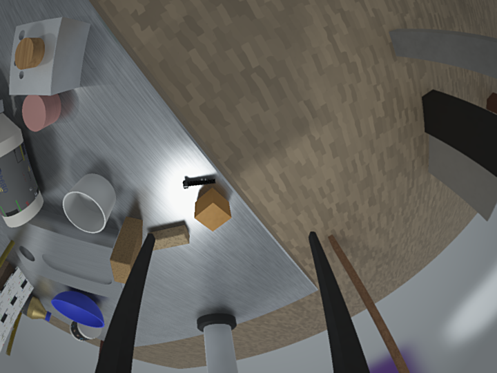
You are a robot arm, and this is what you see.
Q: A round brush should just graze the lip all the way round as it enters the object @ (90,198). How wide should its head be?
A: About 5.0 cm.
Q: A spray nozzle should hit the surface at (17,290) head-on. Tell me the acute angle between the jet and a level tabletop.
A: About 10 degrees.
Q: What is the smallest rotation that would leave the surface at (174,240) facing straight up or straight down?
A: About 0 degrees.
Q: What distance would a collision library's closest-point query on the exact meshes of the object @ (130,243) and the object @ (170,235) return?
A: About 0.7 cm.
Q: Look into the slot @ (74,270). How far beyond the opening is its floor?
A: About 0.3 cm.
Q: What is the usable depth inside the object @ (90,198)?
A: About 3.1 cm.
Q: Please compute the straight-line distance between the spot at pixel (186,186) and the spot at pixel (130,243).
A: About 8.6 cm.
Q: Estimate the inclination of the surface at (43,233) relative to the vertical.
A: About 90 degrees.
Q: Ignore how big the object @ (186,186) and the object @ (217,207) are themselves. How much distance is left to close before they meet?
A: About 0.7 cm.
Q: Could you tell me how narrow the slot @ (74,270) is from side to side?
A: About 3.8 cm.
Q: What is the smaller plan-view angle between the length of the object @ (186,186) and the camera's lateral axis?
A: About 1 degree.
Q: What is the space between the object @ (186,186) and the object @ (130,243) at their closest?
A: About 7.1 cm.
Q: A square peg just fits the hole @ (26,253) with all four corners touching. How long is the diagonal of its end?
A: About 3.6 cm.
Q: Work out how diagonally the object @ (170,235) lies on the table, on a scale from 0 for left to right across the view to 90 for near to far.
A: About 10 degrees.
